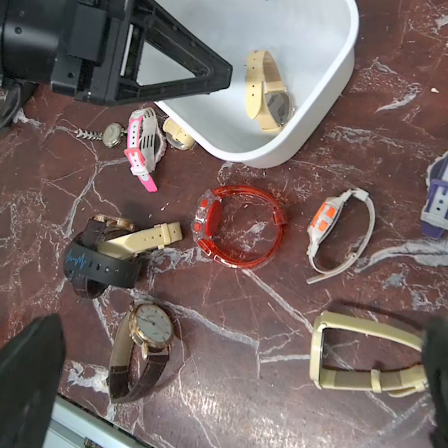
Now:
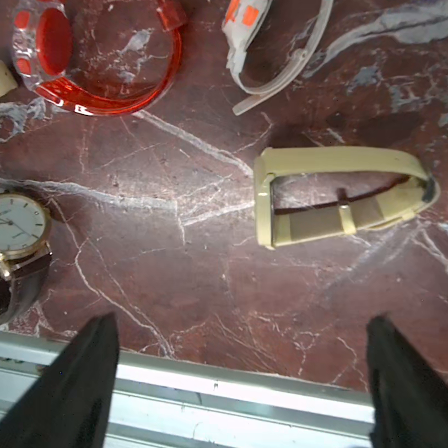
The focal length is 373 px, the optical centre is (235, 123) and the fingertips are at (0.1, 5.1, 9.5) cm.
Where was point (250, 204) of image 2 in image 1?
[309, 356]
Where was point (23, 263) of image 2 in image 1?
[155, 353]
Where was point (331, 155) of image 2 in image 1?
[364, 323]
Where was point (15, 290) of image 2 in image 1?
[143, 372]
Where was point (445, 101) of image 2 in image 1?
out of view
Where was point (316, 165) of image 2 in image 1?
[352, 326]
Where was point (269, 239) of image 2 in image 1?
[317, 376]
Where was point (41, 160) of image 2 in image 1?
[179, 289]
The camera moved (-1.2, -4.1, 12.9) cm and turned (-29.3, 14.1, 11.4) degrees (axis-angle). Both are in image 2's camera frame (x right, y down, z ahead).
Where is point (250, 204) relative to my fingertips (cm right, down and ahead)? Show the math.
In image 1: (309, 356)
Lens distortion: small, but non-square pixels can throw off triangulation
Depth by eye ~ 19.2 cm
Right of the camera ~ 0.8 cm
Down from the camera ~ 3.9 cm
From the fingertips = (right, down, depth) - fingertips = (0.8, 3.9, 19.2) - (0.1, 5.1, 9.5) = (0.7, -1.2, 9.7) cm
Between the fingers? no
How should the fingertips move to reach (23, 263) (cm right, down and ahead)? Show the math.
In image 1: (155, 353)
Lens distortion: small, but non-square pixels can throw off triangulation
Depth by eye ~ 19.1 cm
Right of the camera ~ -10.9 cm
Down from the camera ~ 6.7 cm
From the fingertips = (right, down, depth) - fingertips = (-10.9, 6.7, 19.1) - (0.1, 5.1, 9.5) = (-11.0, 1.6, 9.6) cm
Between the fingers? no
